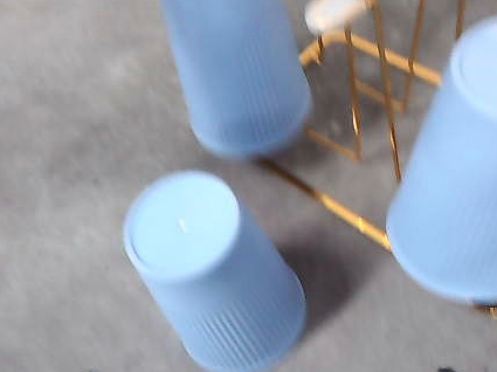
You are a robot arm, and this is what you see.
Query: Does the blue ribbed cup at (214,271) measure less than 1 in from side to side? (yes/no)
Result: no
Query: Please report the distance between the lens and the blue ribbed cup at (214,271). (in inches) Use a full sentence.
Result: From the look of it, the blue ribbed cup at (214,271) is 9 in from the camera.
